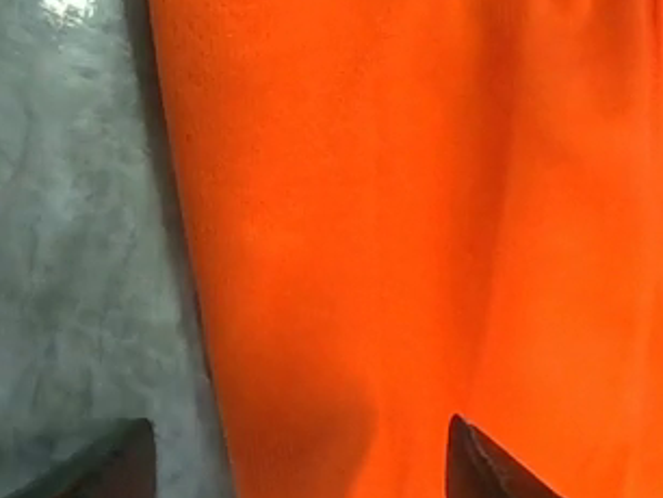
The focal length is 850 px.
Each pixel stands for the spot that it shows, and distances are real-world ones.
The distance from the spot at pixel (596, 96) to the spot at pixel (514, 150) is 2.2cm.
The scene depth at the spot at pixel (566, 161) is 16.8cm.
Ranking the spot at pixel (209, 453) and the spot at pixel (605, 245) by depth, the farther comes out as the spot at pixel (605, 245).
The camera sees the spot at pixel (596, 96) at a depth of 16.9cm.
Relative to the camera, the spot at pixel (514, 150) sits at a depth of 16.1cm.
